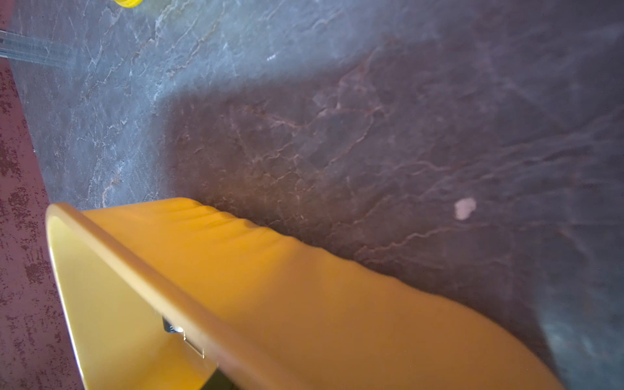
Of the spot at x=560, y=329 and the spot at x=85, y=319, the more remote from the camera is the spot at x=85, y=319.
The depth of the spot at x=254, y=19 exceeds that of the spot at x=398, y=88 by 3 centimeters.
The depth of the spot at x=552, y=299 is 7 centimeters.
